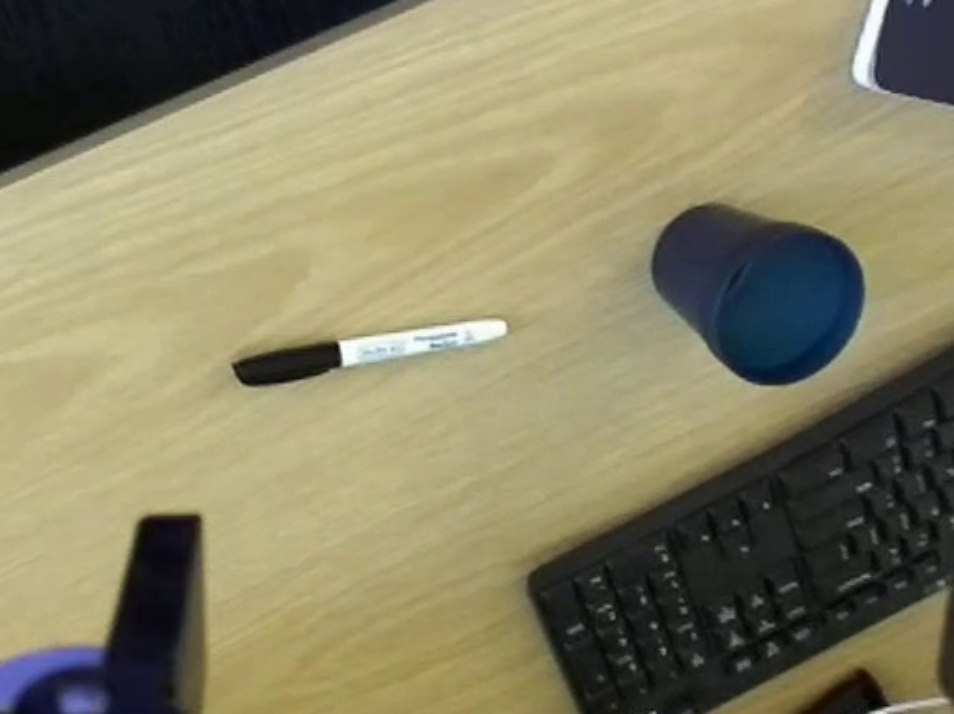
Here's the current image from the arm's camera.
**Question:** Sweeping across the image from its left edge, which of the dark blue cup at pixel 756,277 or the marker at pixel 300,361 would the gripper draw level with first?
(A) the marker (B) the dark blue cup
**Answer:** (A) the marker

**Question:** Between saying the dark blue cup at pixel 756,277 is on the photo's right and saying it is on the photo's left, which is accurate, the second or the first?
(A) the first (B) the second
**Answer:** (A) the first

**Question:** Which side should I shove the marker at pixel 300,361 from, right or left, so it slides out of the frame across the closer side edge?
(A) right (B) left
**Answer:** (A) right

